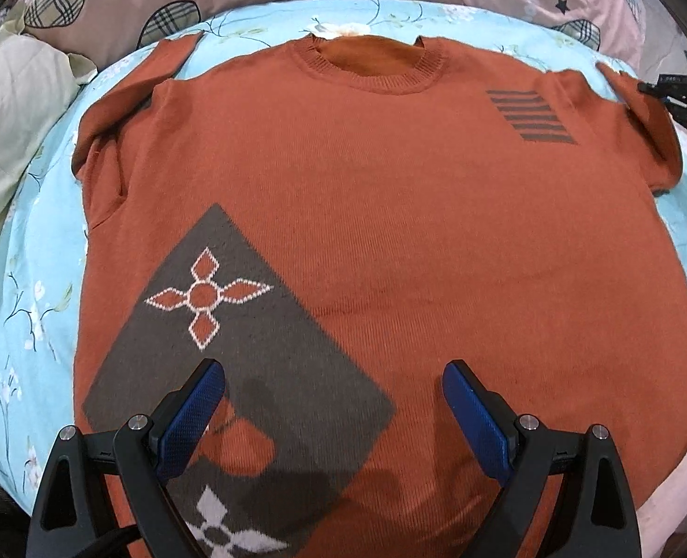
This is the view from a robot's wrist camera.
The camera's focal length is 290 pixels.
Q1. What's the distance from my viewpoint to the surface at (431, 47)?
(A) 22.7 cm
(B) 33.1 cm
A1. A

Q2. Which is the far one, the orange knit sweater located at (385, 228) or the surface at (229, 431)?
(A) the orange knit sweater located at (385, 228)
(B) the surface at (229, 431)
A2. A

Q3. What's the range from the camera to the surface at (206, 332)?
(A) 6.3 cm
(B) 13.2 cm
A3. B

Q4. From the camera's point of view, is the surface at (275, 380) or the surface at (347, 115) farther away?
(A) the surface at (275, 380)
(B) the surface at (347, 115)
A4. B

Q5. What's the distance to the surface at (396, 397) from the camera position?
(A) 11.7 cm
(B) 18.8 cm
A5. A

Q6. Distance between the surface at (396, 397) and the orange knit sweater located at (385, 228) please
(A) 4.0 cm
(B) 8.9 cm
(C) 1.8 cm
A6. B

